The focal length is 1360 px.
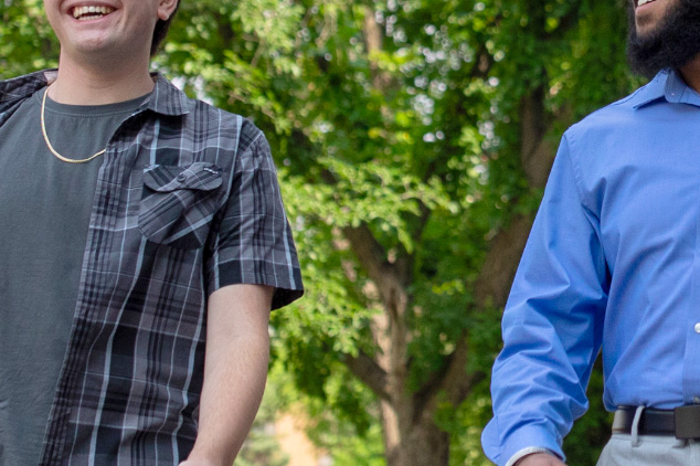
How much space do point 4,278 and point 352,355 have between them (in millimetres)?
9706

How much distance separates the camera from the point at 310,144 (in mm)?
12079

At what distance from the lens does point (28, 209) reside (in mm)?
2447

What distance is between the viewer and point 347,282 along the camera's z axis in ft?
40.1

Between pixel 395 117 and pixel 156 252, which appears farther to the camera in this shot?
pixel 395 117

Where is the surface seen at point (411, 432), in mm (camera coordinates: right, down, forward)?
(618, 2006, 13690)

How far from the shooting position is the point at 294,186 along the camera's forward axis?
36.4 feet

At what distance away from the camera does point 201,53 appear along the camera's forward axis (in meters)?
10.7

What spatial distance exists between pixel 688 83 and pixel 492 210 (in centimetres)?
1001

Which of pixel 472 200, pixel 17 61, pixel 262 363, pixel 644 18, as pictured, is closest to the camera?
pixel 262 363

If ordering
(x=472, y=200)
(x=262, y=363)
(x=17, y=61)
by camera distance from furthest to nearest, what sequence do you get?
(x=472, y=200), (x=17, y=61), (x=262, y=363)

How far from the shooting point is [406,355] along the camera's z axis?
13526 millimetres

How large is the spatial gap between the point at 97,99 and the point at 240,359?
623mm

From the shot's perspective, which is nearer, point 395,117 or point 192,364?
point 192,364

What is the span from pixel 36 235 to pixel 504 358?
0.95 m

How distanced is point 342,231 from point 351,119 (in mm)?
1259

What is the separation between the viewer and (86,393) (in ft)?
7.61

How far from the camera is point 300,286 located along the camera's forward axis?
8.39ft

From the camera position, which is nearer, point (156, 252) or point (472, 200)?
point (156, 252)

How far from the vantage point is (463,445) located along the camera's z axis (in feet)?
53.9

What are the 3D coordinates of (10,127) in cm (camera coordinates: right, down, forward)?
(-66, -21, 265)

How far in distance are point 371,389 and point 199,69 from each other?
449 centimetres

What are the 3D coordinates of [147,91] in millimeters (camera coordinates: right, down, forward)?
(-396, -278, 2662)
